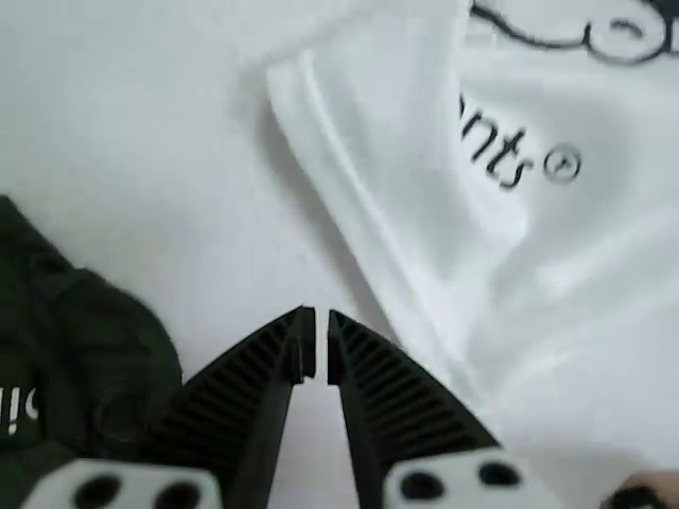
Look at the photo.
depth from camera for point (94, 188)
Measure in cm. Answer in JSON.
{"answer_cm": 21.6}
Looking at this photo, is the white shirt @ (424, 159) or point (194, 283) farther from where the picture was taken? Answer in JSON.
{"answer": "point (194, 283)"}
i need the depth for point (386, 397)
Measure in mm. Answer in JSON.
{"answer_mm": 97}
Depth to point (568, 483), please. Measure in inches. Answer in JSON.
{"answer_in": 9.2}
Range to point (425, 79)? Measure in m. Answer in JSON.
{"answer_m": 0.184}
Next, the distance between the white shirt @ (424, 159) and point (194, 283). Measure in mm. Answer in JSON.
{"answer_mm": 119}
